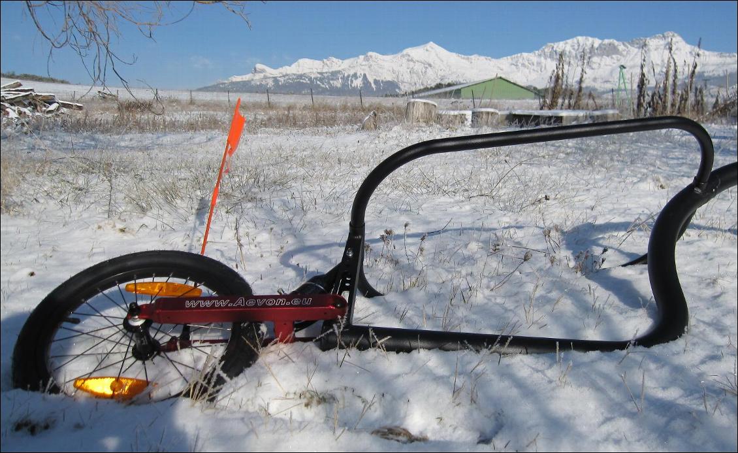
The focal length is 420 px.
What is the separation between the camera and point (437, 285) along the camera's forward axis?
8.91ft

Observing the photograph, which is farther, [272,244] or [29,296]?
[272,244]

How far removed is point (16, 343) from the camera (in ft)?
5.51

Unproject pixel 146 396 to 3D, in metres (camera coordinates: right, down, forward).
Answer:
(-0.94, 0.72, 1.77)

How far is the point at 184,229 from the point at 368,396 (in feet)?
9.05

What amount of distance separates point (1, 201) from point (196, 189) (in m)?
2.27

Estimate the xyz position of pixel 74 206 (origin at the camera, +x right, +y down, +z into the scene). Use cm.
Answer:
(-291, -20, 412)

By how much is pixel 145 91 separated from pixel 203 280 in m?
3.01

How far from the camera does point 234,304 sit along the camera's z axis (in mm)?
1831

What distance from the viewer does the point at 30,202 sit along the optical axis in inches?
154

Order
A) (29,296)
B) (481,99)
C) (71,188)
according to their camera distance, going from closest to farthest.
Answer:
(29,296)
(71,188)
(481,99)

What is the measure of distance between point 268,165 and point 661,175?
535 cm

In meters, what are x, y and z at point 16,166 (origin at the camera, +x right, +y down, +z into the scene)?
(-2.97, -0.51, 3.53)

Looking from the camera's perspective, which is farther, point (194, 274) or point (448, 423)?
point (194, 274)

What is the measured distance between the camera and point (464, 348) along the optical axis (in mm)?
1940

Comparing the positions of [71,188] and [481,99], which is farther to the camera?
[481,99]

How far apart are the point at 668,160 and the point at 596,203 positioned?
3234mm

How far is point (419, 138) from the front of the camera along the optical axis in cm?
873

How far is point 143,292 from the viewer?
1942 millimetres

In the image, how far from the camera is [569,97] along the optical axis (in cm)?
1423

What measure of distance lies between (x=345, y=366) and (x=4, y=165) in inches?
95.1

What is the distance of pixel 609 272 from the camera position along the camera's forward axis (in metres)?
2.71

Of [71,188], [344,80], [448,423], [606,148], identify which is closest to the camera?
[448,423]
